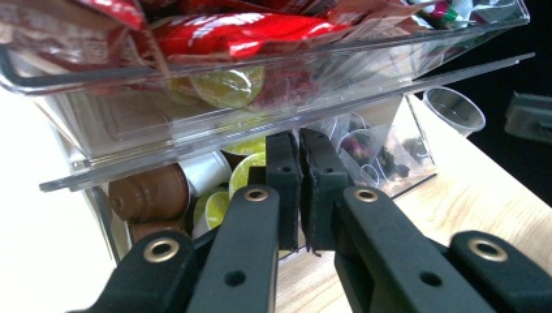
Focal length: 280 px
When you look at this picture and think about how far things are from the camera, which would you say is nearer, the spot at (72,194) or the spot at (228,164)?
spot at (228,164)

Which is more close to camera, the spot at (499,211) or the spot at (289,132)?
spot at (289,132)

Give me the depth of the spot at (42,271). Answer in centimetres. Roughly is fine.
21

